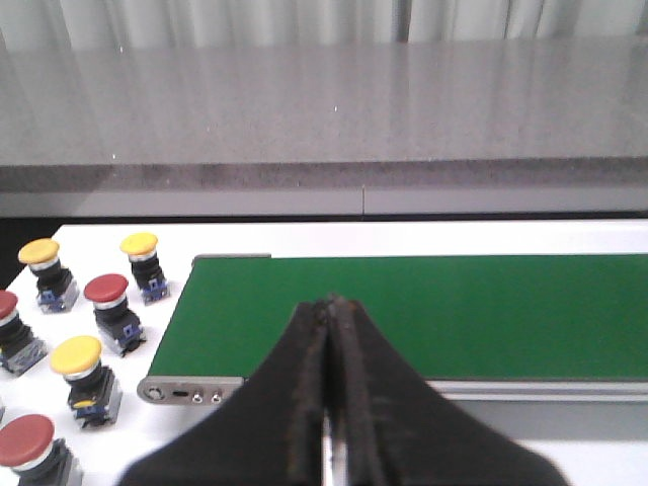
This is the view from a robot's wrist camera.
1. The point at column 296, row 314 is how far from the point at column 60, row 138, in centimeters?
roughly 71.1 centimeters
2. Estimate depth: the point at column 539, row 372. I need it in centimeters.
Approximately 36.2 centimeters.
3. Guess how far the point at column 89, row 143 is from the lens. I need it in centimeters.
Looks like 68.4 centimeters.
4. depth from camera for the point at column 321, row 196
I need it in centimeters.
I'd say 65.1 centimeters.
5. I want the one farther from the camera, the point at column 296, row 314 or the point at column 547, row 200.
The point at column 547, row 200 sits farther back.
